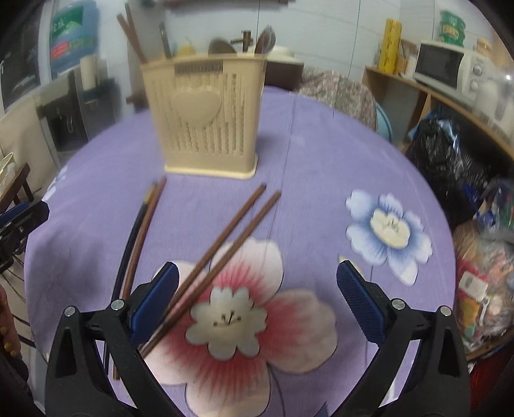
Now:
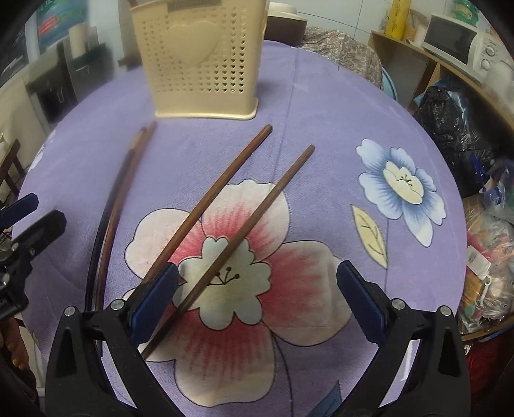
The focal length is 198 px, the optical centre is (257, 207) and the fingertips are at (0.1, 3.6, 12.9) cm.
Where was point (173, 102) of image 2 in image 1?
[181, 159]
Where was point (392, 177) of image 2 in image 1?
[379, 225]
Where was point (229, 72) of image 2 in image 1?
[231, 135]
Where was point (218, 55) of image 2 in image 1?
[221, 120]
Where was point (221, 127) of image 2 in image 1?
[224, 186]
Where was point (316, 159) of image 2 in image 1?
[308, 215]
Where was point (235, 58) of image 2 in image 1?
[236, 123]
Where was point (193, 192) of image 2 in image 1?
[201, 247]
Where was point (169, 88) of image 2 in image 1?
[177, 145]
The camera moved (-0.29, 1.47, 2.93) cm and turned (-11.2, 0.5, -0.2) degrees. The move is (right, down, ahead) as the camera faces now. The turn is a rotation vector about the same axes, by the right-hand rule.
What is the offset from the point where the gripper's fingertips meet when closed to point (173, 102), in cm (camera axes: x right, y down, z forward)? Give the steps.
Match in image 1: (181, 159)
Lens distortion: too large to triangulate
Depth ≈ 19.6 cm
Right of the camera ≈ -10.0 cm
Down from the camera ≈ -12.5 cm
From the fingertips = (right, down, depth) - fingertips = (-10.0, -12.5, 19.6) - (0.1, 3.6, 12.9) = (-10.1, -16.1, 6.7) cm
Between the fingers? no
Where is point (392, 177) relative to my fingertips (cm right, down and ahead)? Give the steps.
Match in image 1: (379, 225)
Lens distortion: too large to triangulate
Depth ≈ 18.2 cm
Right of the camera ≈ 15.1 cm
Down from the camera ≈ -3.3 cm
From the fingertips = (right, down, depth) - fingertips = (15.1, -3.3, 18.2) - (0.1, 3.6, 12.9) = (15.0, -6.9, 5.3) cm
Between the fingers? no
